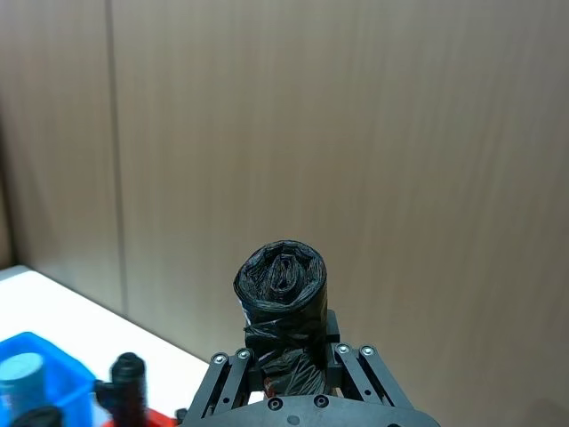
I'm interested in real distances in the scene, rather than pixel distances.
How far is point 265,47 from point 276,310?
380mm

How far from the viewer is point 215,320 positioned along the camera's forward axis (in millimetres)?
569

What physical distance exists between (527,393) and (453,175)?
0.785ft

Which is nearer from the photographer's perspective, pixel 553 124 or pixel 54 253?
pixel 553 124

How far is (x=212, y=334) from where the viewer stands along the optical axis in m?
0.580

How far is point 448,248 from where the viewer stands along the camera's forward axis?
0.369 meters

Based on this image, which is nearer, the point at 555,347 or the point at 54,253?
the point at 555,347

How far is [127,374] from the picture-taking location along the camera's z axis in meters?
0.352

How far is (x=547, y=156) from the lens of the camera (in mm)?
311

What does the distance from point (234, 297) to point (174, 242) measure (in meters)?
0.138

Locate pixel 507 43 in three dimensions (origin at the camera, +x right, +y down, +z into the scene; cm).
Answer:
(19.9, -15.2, 30.7)

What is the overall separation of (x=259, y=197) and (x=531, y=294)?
1.060ft

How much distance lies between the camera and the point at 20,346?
0.511m

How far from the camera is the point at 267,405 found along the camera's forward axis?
0.109 meters

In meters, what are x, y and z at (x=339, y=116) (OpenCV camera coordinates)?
(0.064, -0.110, 0.397)

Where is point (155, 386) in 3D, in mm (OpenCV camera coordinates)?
(-200, 271, 545)

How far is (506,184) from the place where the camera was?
0.331m

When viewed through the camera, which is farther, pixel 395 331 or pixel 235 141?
pixel 235 141

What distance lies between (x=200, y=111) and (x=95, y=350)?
451 mm

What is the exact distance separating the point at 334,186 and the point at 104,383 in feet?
1.069

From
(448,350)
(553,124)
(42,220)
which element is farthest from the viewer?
(42,220)

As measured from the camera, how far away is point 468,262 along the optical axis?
362 mm

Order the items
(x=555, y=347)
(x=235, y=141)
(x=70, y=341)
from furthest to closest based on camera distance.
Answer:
(x=70, y=341) → (x=235, y=141) → (x=555, y=347)
